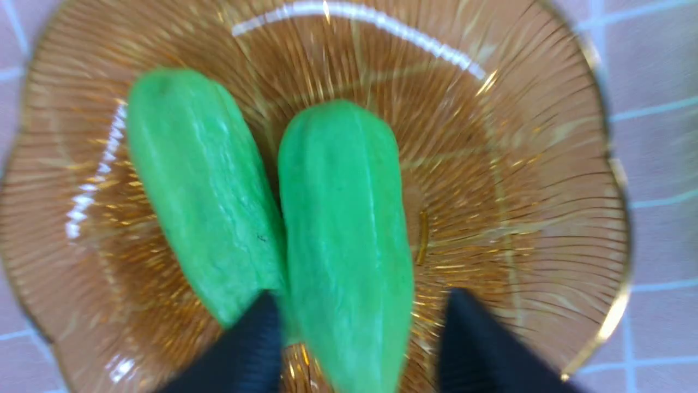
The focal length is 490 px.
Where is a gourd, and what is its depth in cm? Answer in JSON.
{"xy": [350, 258], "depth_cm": 15.4}
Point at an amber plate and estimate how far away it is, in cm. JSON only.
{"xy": [471, 71], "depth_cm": 19.0}
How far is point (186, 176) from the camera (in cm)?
15.9
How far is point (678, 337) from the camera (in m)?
0.21
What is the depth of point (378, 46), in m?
0.19
